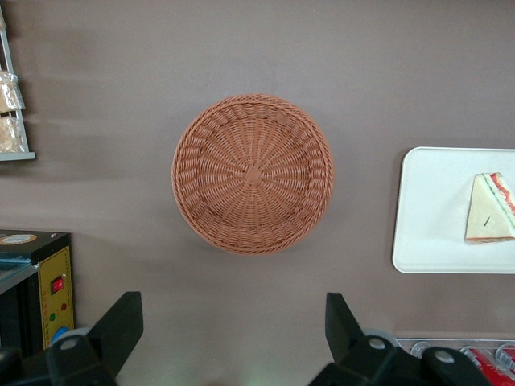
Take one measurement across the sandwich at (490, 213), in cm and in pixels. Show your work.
Real size: about 13.5 cm
Edge pixels: (490, 174), (490, 241)
Size in the image = 241 - 174 = 67 px
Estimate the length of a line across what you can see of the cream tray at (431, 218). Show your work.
Real size: about 26.6 cm
Edge pixels: (453, 148), (453, 273)
Size in the image = 273 - 148 = 125 px
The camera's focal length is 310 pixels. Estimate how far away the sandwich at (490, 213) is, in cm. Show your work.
Depth = focal length * real size / size in the image = 310 * 13.5 / 67 = 62.5 cm
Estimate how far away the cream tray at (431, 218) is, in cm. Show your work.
Depth = focal length * real size / size in the image = 310 * 26.6 / 125 = 66.0 cm
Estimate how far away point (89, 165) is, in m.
0.60
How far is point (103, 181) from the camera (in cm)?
61.1
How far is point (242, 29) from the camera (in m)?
0.57
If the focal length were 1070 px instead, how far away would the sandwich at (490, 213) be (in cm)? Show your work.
Depth = focal length * real size / size in the image = 1070 * 13.5 / 67 = 215.6 cm
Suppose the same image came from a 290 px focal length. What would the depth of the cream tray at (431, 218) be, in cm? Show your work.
Depth = focal length * real size / size in the image = 290 * 26.6 / 125 = 61.7 cm
